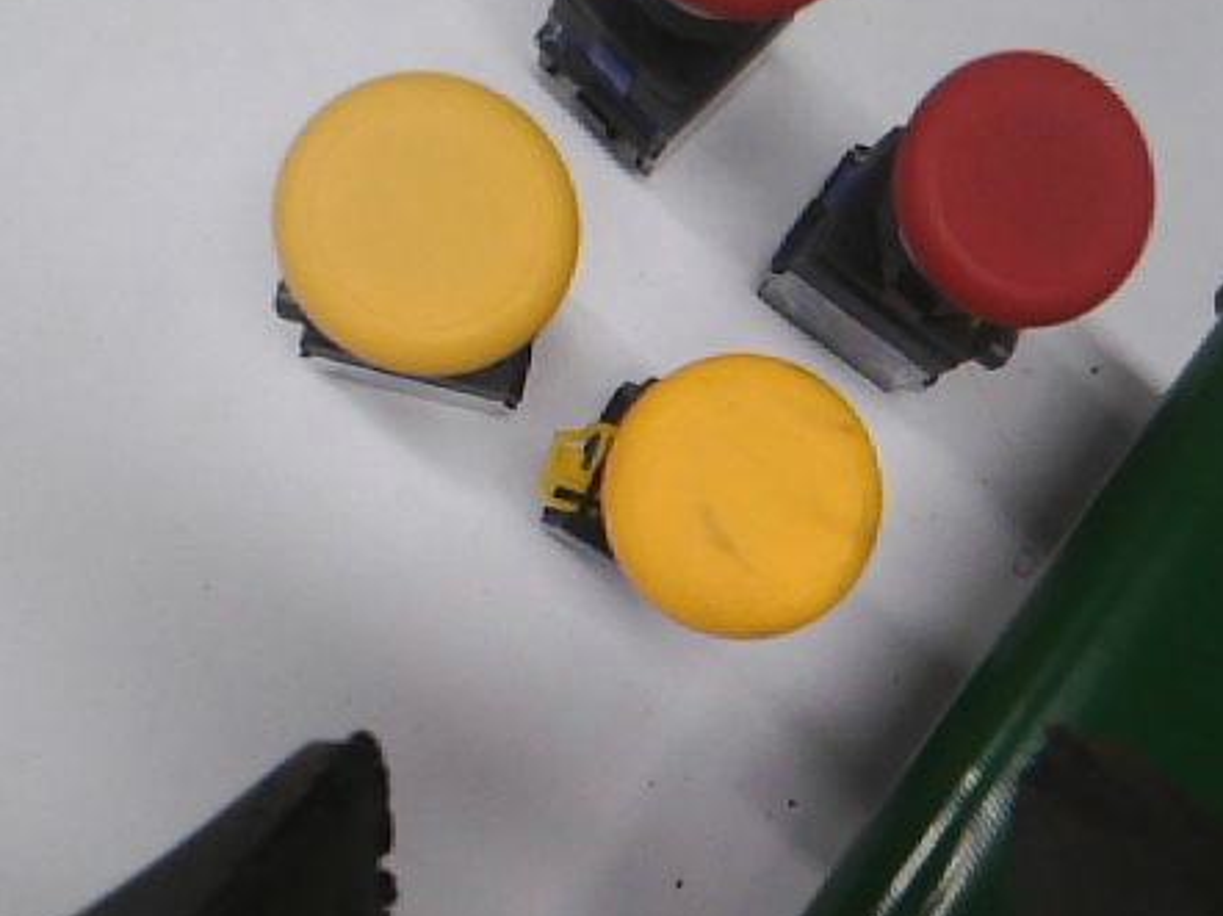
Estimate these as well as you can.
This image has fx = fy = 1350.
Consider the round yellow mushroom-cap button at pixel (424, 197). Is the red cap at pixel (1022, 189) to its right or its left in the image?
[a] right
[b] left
[a]
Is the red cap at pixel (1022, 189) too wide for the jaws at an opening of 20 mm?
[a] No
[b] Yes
[b]
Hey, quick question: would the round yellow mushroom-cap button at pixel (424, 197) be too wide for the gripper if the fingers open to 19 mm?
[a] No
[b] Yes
[b]
